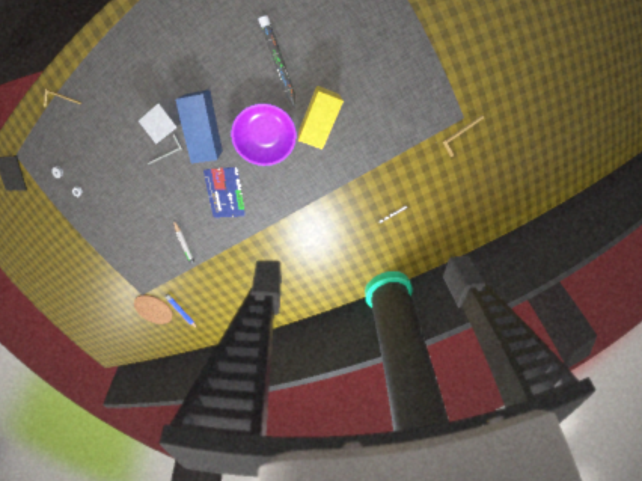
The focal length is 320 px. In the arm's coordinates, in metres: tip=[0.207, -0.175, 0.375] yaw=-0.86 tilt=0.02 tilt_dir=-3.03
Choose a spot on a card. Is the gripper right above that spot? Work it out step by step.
Card: at (225, 192)
Going straight down, the gripper lands at: (324, 105)
Error right in the image ≈ -0.146 m
Error up in the image ≈ -0.144 m
Image right, in the arm's axes = (cos(yaw), sin(yaw)) = (cos(-0.86), sin(-0.86)) = (0.652, -0.758)
Image up, in the arm's axes = (-sin(yaw), cos(yaw)) = (0.758, 0.652)
Move = error right × image right + error up × image up = -0.146 × (0.652, -0.758) + (-0.144) × (0.758, 0.652) = (-0.204, 0.017) m
Target = tip + move = (0.207, -0.175) + (-0.204, 0.017) = (0.003, -0.158) m
Length of the move = √((-0.204)² + 0.017²) = 0.205 m
Lined up (within 0.02 m)? 0.205 ≥ 0.02, so no
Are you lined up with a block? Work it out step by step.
Block: at (320, 116)
Going straight down, the gripper lands at: (324, 105)
Error right in the image ≈ -0.005 m
Error up in the image ≈ -0.013 m
Image right, in the arm's axes = (cos(yaw), sin(yaw)) = (cos(-0.86), sin(-0.86)) = (0.652, -0.758)
Image up, in the arm's axes = (-sin(yaw), cos(yaw)) = (0.758, 0.652)
Move = error right × image right + error up × image up = -0.005 × (0.652, -0.758) + (-0.013) × (0.758, 0.652) = (-0.013, -0.005) m
Target = tip + move = (0.207, -0.175) + (-0.013, -0.005) = (0.194, -0.180) m
Length of the move = √((-0.013)² + (-0.005)²) = 0.014 m
Lined up (within 0.02 m)? 0.014 < 0.02, so yes
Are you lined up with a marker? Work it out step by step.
Marker: at (278, 59)
Going straight down, the gripper lands at: (324, 105)
Error right in the image ≈ -0.058 m
Error up in the image ≈ 0.055 m
Image right, in the arm's axes = (cos(yaw), sin(yaw)) = (cos(-0.86), sin(-0.86)) = (0.652, -0.758)
Image up, in the arm's axes = (-sin(yaw), cos(yaw)) = (0.758, 0.652)
Move = error right × image right + error up × image up = -0.058 × (0.652, -0.758) + 0.055 × (0.758, 0.652) = (0.004, 0.080) m
Target = tip + move = (0.207, -0.175) + (0.004, 0.080) = (0.211, -0.095) m
Length of the move = √(0.004² + 0.080²) = 0.080 m
Lined up (within 0.02 m)? 0.080 ≥ 0.02, so no
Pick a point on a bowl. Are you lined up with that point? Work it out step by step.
Bowl: at (262, 134)
Going straight down, the gripper lands at: (324, 105)
Error right in the image ≈ -0.082 m
Error up in the image ≈ -0.051 m
Image right, in the arm's axes = (cos(yaw), sin(yaw)) = (cos(-0.86), sin(-0.86)) = (0.652, -0.758)
Image up, in the arm's axes = (-sin(yaw), cos(yaw)) = (0.758, 0.652)
Move = error right × image right + error up × image up = -0.082 × (0.652, -0.758) + (-0.051) × (0.758, 0.652) = (-0.092, 0.029) m
Target = tip + move = (0.207, -0.175) + (-0.092, 0.029) = (0.115, -0.146) m
Length of the move = √((-0.092)² + 0.029²) = 0.096 m
Lined up (within 0.02 m)? 0.096 ≥ 0.02, so no
